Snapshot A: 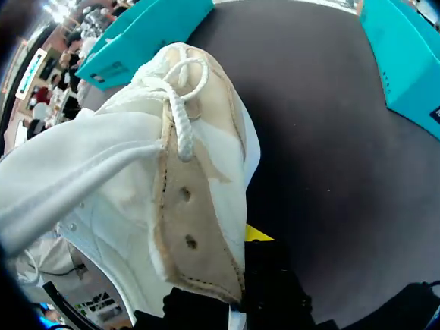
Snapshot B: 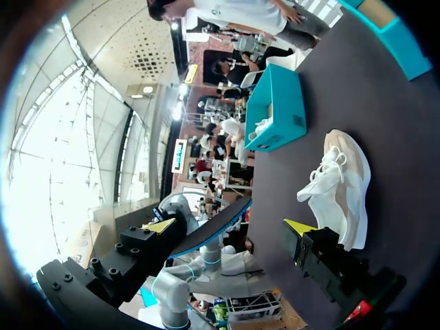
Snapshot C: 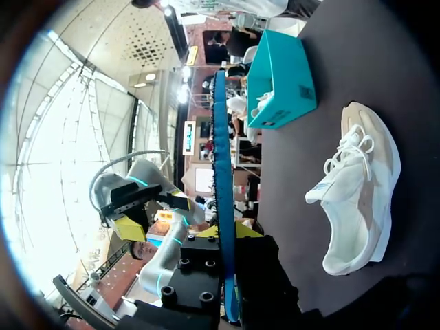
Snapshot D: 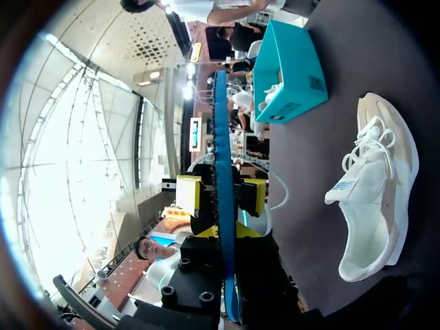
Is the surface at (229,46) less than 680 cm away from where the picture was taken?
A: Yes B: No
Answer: A
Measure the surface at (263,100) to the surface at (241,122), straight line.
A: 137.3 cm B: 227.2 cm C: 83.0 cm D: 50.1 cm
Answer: B
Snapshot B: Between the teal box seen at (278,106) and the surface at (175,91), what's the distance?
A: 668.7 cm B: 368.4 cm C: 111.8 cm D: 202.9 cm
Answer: A
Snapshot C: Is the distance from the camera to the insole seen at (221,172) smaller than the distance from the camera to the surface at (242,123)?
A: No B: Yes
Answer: B
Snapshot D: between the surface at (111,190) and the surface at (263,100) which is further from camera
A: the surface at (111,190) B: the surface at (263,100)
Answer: A
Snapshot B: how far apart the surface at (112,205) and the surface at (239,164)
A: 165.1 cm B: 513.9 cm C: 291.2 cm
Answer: B
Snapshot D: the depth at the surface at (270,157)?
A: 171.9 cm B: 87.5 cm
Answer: B
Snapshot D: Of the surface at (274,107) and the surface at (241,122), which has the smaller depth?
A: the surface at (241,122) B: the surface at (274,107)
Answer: B
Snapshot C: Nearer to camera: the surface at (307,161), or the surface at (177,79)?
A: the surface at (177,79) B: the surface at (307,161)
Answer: B
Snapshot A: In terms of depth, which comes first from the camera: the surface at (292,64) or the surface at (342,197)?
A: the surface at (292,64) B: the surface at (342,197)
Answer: B
